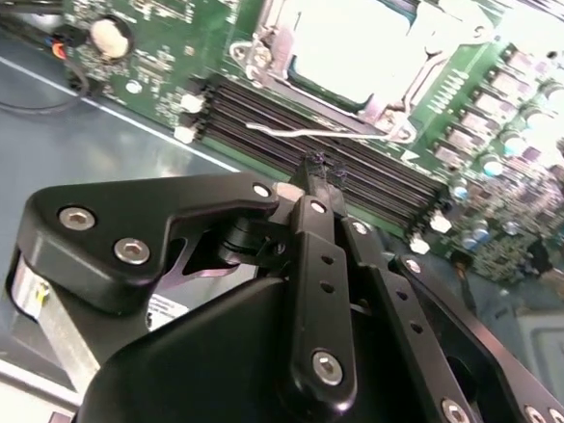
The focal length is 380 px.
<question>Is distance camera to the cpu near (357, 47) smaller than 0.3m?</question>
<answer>yes</answer>
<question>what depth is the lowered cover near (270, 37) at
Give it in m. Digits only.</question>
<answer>0.176</answer>
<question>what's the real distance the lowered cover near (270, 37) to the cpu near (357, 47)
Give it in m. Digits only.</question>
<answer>0.040</answer>
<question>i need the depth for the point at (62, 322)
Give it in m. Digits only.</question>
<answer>0.068</answer>
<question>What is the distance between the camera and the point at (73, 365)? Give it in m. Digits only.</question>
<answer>0.067</answer>
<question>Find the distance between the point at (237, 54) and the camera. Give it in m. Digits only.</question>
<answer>0.191</answer>
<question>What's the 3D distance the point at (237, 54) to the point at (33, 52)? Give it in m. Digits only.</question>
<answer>0.138</answer>
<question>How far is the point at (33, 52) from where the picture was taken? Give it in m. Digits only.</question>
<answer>0.232</answer>
